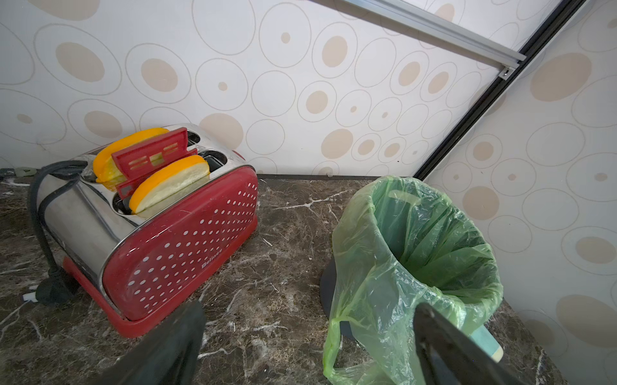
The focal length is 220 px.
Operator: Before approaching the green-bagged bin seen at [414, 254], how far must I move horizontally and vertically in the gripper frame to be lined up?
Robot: 20.4cm to the right, 19.2cm down
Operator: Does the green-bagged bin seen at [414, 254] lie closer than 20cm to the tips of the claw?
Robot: no
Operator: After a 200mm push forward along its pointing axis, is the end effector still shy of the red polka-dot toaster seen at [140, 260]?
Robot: no
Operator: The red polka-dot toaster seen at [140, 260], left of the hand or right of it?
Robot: left
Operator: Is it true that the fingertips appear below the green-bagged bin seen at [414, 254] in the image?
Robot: yes
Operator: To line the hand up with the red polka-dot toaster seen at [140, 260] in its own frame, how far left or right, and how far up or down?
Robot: 18.3cm to the left, 8.2cm down
